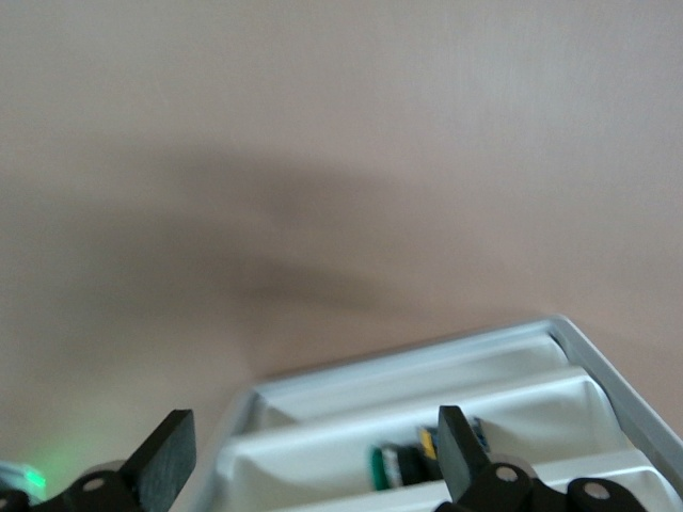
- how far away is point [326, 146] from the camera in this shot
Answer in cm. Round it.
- Looks like 31 cm.
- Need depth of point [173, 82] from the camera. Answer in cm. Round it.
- 30 cm or so.
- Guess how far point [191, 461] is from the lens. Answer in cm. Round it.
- Looks like 15 cm.
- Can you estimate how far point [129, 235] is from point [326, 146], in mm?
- I get 186 mm.
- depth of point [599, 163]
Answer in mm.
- 289 mm, roughly.
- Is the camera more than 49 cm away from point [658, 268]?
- no
